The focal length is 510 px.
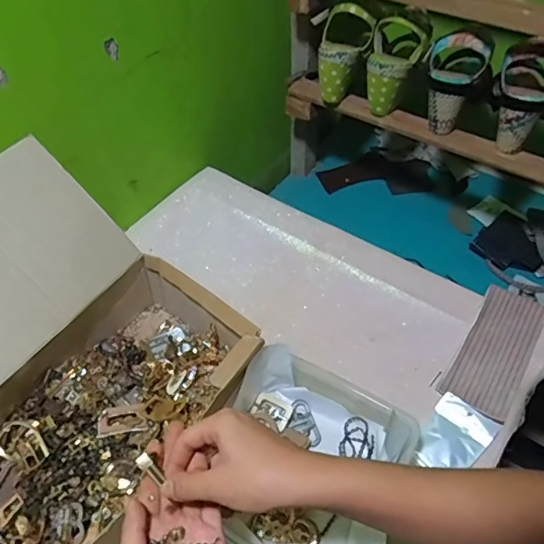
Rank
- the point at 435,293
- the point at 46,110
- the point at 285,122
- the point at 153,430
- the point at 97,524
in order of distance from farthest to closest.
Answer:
the point at 285,122
the point at 435,293
the point at 46,110
the point at 153,430
the point at 97,524

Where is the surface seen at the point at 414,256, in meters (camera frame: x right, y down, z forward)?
(0.280, -0.031, 1.005)

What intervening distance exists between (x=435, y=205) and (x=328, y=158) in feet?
0.897

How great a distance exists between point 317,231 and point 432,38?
1.107ft

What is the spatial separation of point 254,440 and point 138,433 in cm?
24.1

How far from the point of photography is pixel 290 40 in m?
0.921

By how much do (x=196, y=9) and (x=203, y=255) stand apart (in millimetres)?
364

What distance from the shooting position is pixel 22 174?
1.901 ft

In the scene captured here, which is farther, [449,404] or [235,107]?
[235,107]

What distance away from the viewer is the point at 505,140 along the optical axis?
0.742 metres

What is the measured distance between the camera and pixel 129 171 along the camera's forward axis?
0.762 metres

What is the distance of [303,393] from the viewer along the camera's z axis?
2.011 feet

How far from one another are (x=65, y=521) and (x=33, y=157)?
1.298 feet

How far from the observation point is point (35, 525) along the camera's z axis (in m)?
0.503

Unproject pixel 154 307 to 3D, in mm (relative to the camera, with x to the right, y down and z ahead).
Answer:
(-165, 50, 716)

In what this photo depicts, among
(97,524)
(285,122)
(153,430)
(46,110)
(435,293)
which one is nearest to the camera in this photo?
(97,524)

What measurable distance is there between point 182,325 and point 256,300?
114 mm

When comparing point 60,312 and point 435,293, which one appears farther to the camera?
point 435,293

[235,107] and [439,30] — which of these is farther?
[235,107]

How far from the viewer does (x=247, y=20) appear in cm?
86.0

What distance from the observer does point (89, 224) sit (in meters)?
0.611

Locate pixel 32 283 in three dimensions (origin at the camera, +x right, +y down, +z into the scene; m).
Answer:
(-0.271, 0.013, 0.574)

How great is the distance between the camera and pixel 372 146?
1.172 meters
